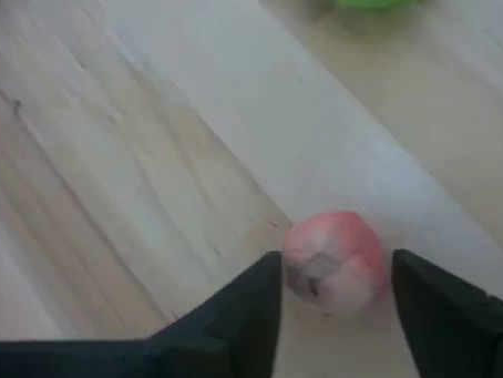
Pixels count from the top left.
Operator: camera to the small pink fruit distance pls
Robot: 9.2 cm.
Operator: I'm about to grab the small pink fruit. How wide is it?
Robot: 2.6 cm.
